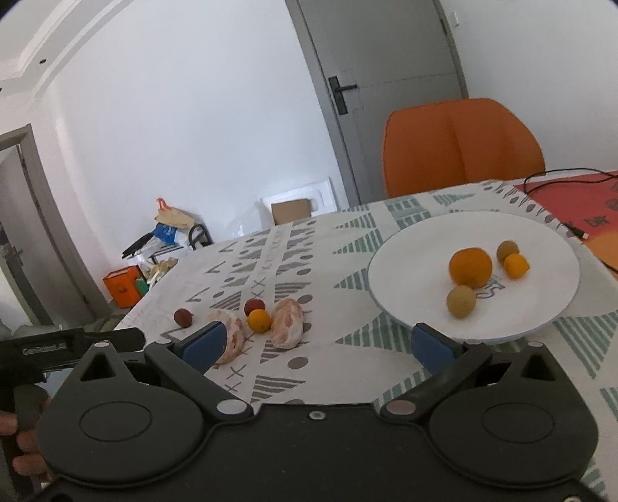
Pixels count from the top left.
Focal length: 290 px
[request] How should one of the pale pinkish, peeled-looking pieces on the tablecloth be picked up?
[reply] It should be gripped gently around its middle, as it appears soft and could be crushed.
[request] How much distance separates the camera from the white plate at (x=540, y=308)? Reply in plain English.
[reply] Relative to the camera, the white plate at (x=540, y=308) sits at a depth of 0.17 metres.
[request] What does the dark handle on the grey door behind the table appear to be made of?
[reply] Dark metal
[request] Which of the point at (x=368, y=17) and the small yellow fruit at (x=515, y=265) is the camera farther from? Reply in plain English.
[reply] Of the point at (x=368, y=17) and the small yellow fruit at (x=515, y=265), the camera is farther from the point at (x=368, y=17).
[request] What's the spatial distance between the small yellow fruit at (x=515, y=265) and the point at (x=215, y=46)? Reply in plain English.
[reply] The 3D distance between the small yellow fruit at (x=515, y=265) and the point at (x=215, y=46) comes to 1.90 metres.
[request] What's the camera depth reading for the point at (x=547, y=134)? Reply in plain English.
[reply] The camera is separated from the point at (x=547, y=134) by 0.77 metres.
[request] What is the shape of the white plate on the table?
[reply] Round
